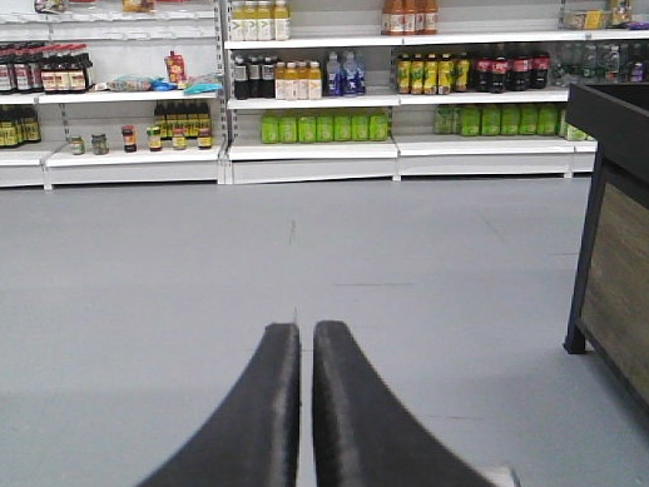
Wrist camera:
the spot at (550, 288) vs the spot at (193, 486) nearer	The spot at (193, 486).
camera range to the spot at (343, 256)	2.41 m.
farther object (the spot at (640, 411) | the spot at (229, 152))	The spot at (229, 152).
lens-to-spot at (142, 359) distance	1.78 m.
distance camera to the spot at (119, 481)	1.37 m.
